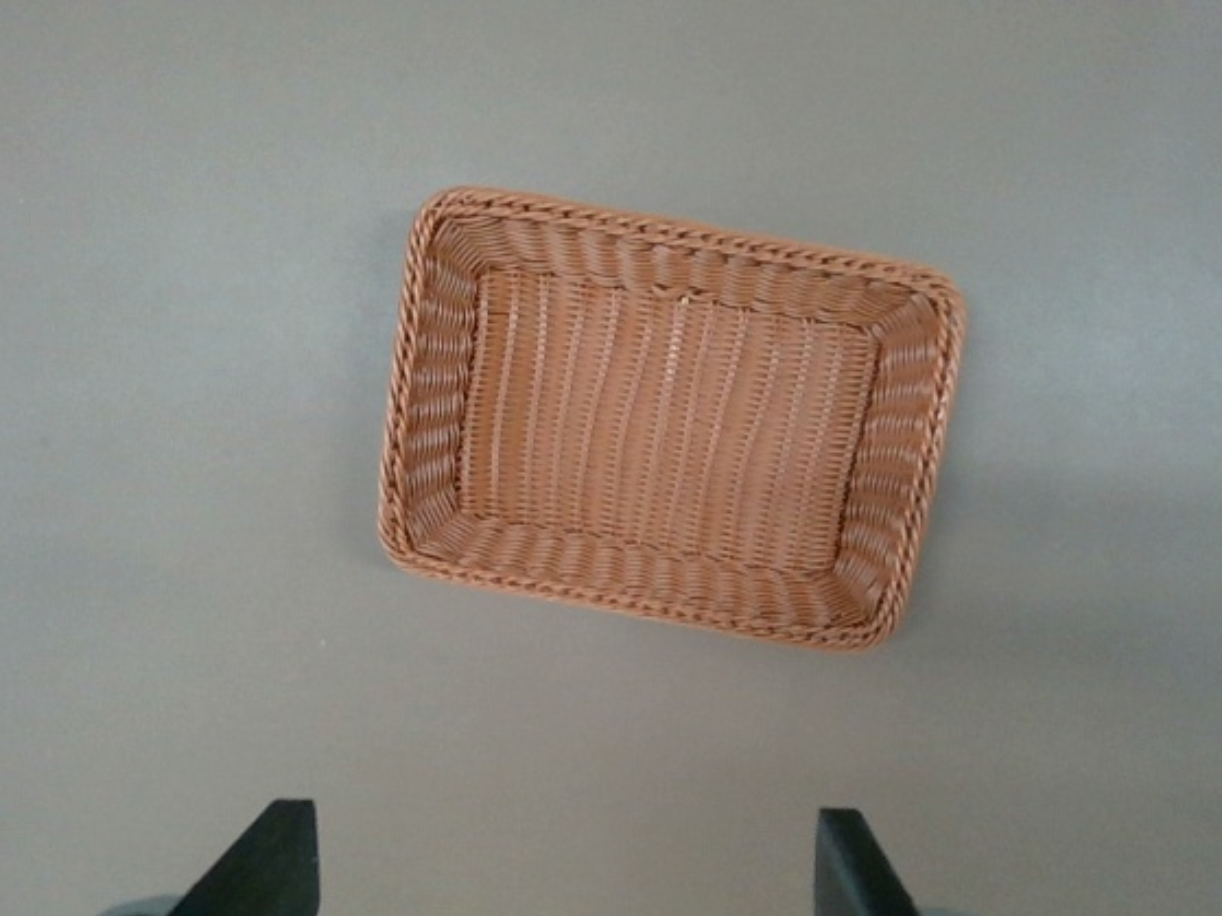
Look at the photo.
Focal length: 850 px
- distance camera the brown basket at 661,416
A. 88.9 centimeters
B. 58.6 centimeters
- B
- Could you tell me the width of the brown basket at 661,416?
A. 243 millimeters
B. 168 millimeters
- A
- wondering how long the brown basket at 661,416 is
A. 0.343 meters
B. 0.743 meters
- A
